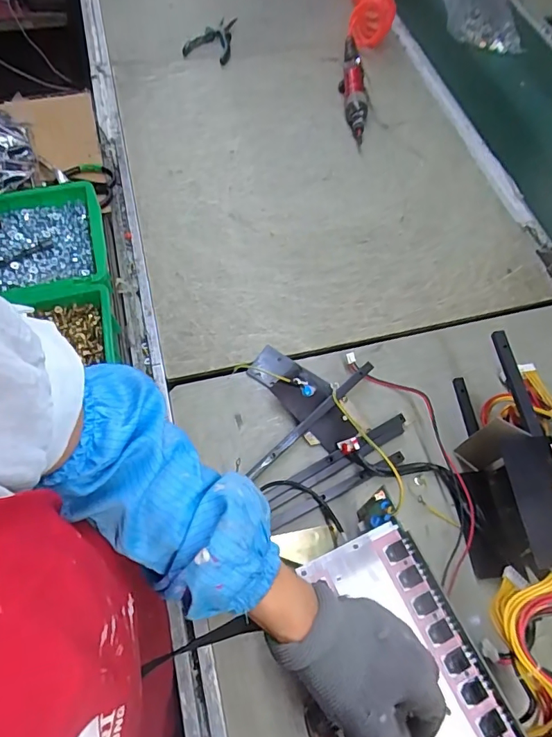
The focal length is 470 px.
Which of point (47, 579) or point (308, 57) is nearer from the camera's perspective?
point (47, 579)

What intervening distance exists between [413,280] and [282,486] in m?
0.38

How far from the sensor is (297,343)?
0.65 meters

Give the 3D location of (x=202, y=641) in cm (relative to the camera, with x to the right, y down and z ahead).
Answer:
(-5.7, 20.9, 35.7)

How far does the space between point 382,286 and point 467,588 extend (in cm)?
41.4

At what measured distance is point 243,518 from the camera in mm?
307

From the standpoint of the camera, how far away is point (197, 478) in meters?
0.32

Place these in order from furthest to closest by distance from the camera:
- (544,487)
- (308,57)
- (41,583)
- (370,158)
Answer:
(308,57) > (370,158) > (544,487) > (41,583)

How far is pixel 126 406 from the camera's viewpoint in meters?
0.31

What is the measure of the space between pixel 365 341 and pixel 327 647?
436mm

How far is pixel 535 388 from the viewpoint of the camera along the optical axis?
62.0cm

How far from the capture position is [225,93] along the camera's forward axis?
877 millimetres

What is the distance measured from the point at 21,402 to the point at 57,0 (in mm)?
1643

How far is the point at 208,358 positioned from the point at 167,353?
0.183ft

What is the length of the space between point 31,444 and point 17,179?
595 millimetres

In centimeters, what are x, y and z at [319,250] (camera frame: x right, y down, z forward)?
(6.8, -18.4, 73.0)

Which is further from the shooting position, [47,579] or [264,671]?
[264,671]

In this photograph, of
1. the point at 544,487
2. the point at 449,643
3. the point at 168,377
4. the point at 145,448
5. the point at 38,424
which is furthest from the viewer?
the point at 168,377

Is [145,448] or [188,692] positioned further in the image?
[188,692]

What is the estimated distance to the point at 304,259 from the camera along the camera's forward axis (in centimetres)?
72.5

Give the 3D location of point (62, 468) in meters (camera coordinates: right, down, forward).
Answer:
(-0.128, 0.060, 0.279)

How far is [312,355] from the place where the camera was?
0.65 meters

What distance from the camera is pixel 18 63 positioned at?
60.93 inches
